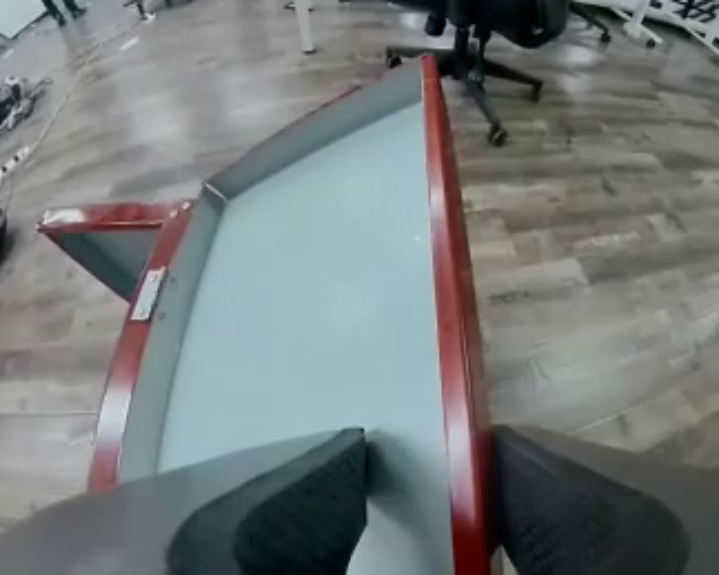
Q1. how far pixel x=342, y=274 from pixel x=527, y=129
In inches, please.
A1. 47.6 inches.

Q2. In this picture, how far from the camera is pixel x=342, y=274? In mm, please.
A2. 139 millimetres.

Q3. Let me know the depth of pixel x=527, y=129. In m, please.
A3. 1.029 metres.

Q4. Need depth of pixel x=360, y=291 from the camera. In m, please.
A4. 0.131 metres.

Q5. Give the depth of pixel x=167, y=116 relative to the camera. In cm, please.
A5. 128.3 centimetres.

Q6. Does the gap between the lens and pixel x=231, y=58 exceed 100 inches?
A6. No.

